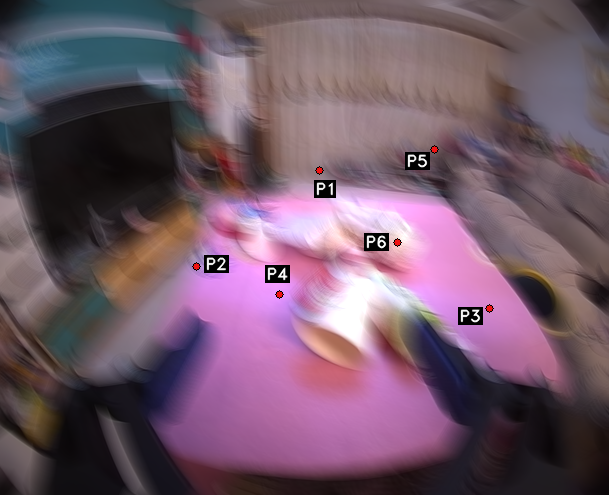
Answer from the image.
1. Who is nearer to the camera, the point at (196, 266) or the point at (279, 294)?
The point at (279, 294)
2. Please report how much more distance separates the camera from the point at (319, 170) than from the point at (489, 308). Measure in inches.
About 104.3 in
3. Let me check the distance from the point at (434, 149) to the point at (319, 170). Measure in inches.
About 57.6 in
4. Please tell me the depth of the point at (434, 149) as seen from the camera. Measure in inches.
About 98.1 in
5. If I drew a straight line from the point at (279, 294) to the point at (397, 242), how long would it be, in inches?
About 7.8 in
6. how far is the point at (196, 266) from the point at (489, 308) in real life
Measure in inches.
About 20.0 in
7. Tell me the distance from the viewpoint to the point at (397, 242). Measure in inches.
About 14.3 in
